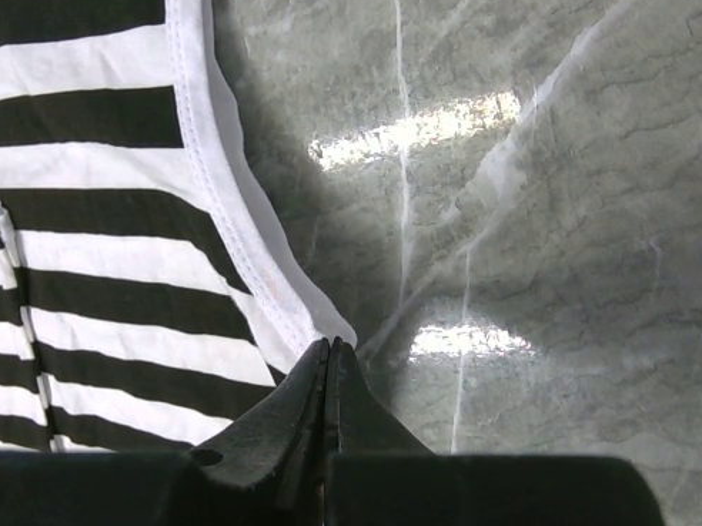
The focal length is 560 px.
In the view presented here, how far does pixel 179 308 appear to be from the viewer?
0.220 metres

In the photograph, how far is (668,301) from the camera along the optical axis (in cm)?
13.7

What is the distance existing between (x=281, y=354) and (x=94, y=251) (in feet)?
0.327

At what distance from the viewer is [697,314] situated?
0.135 m

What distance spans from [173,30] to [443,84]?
88mm

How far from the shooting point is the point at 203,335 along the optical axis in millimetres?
218

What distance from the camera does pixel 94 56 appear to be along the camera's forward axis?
200mm

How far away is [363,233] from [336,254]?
0.042ft

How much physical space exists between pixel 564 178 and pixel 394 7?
6.3cm

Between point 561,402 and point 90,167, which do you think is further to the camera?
point 90,167

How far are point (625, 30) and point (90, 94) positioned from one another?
17.7 cm

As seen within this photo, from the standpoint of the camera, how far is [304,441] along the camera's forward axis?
0.083 metres

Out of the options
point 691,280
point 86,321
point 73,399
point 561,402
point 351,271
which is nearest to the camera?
point 691,280

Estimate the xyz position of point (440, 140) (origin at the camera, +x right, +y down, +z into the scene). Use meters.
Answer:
(0.024, -0.033, 0.154)

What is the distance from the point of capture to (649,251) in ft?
0.448

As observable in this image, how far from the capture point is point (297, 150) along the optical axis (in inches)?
6.96

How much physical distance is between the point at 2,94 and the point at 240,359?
0.150 m

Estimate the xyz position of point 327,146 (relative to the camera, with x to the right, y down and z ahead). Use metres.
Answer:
(-0.007, -0.035, 0.171)

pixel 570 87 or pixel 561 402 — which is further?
pixel 561 402

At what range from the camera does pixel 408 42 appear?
15.1 cm

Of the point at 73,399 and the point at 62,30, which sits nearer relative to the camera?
the point at 62,30

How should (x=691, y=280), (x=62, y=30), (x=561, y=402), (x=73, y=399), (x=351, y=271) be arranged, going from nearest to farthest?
(x=691, y=280) < (x=561, y=402) < (x=351, y=271) < (x=62, y=30) < (x=73, y=399)

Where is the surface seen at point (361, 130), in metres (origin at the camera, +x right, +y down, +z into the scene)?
(0.003, -0.038, 0.164)
